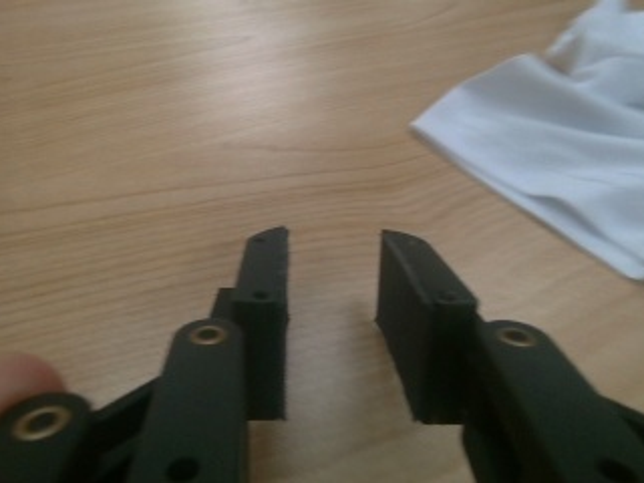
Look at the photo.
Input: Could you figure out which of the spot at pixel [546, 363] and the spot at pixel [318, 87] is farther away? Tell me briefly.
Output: the spot at pixel [318, 87]
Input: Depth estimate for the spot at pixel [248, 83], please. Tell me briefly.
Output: It's about 16.0 cm away.
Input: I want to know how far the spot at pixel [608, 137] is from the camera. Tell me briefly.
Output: 16.1 cm or so.
